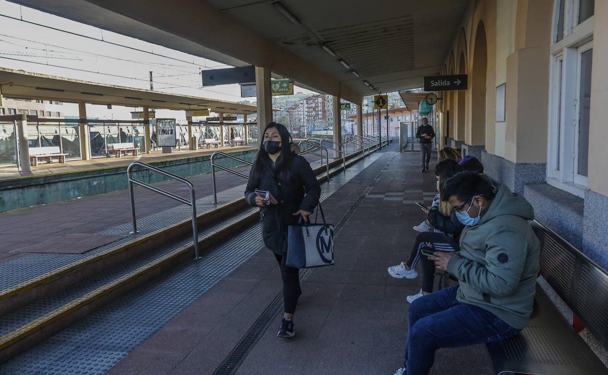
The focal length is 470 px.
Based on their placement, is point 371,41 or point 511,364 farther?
point 371,41

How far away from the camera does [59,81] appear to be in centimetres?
1569

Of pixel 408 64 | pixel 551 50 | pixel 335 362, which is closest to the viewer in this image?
pixel 335 362

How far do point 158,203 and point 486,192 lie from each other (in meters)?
6.73

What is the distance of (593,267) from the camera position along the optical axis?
236 centimetres

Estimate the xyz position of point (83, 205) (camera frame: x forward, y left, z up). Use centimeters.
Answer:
(827, 386, -32)

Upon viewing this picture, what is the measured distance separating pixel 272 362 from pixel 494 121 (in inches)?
191

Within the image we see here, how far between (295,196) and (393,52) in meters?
11.7

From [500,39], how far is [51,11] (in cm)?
646

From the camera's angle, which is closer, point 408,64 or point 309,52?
point 309,52

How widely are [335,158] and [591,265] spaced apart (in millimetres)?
16094

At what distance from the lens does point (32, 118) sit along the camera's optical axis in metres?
17.5

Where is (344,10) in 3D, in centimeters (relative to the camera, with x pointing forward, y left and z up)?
(893, -76, 334)

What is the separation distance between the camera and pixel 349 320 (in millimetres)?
3473

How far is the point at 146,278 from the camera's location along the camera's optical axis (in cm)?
456

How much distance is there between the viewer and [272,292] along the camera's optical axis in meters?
4.13

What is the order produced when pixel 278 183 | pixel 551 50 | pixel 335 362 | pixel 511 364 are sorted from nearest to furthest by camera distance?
pixel 511 364 < pixel 335 362 < pixel 278 183 < pixel 551 50

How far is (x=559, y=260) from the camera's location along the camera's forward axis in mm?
2912

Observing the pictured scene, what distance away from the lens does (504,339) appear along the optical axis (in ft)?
7.61

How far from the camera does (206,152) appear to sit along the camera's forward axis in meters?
27.5

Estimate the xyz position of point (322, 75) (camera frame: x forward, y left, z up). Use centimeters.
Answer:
(1686, -67, 400)

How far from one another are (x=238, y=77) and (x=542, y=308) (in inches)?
385

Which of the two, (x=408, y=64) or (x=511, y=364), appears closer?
(x=511, y=364)
